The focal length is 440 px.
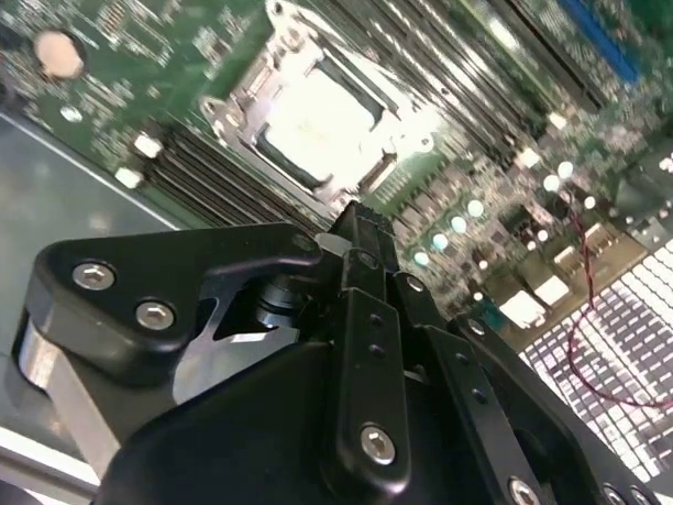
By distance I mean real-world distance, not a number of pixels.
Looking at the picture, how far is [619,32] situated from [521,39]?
3.9 centimetres

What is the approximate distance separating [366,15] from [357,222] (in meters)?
0.11

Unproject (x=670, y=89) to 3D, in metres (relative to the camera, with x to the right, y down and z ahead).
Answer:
(0.166, -0.081, 0.215)

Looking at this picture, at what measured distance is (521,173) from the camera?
0.775 ft

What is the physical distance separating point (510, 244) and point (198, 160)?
0.18 metres

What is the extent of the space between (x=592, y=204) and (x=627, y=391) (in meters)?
0.13

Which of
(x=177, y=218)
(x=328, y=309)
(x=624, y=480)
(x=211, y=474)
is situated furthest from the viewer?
(x=177, y=218)

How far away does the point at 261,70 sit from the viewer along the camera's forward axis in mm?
204

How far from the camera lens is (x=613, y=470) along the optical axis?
0.09 metres

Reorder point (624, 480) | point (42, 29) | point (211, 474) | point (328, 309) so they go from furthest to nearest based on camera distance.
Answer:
point (42, 29), point (328, 309), point (624, 480), point (211, 474)

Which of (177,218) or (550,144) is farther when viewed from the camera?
(177,218)

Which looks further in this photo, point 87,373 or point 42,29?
point 42,29

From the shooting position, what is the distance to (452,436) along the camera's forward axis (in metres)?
0.08

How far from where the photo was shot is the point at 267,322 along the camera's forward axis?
112 mm

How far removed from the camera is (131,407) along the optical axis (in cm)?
6.7

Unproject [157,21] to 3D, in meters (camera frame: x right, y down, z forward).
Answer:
(-0.083, -0.107, 0.198)

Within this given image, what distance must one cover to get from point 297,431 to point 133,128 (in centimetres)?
20.4

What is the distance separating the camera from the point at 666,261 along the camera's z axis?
0.21m

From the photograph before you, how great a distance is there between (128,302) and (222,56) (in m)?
0.17

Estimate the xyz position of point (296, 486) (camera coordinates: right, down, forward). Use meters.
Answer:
(-0.006, 0.033, 0.060)

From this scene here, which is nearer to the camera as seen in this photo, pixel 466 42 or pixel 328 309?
pixel 328 309

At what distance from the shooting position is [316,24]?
0.20 m

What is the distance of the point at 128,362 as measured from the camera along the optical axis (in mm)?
68
